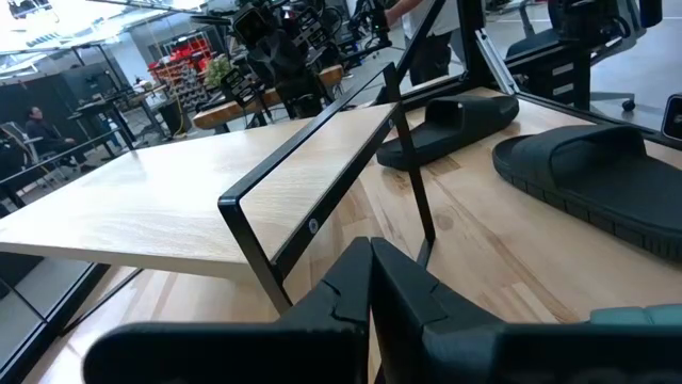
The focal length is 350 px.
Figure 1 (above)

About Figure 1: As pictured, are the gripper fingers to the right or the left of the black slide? left
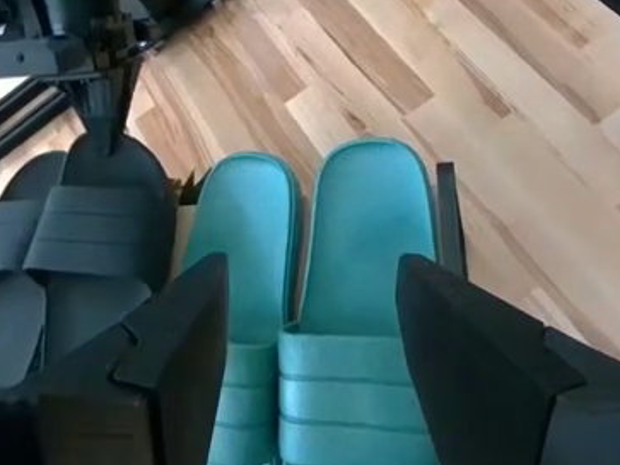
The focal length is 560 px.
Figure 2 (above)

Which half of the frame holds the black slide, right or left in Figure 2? left
